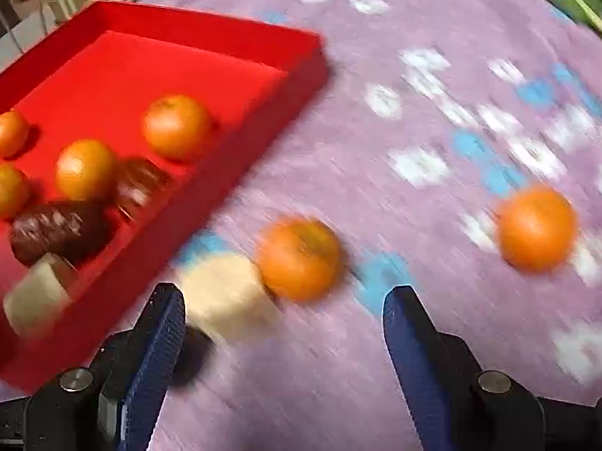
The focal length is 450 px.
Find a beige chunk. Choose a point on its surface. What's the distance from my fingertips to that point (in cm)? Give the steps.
Where the fingertips would meet: pixel (285, 300), depth ~ 12.9 cm
Beige chunk: pixel (229, 303), depth ~ 15.3 cm
Ahead = object depth - fingertip depth = 15.3 - 12.9 = 2.4 cm
Right of the fingertips ~ -1.9 cm
Down from the fingertips ~ 0.8 cm
Total distance = sqrt(ahead**2 + right**2 + down**2) = sqrt(2.4**2 + (-1.9)**2 + 0.8**2) = 3.2 cm
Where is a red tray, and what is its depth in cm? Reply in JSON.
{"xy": [92, 80], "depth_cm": 31.9}
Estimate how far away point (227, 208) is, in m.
0.215
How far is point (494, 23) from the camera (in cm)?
27.7
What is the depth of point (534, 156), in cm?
19.4
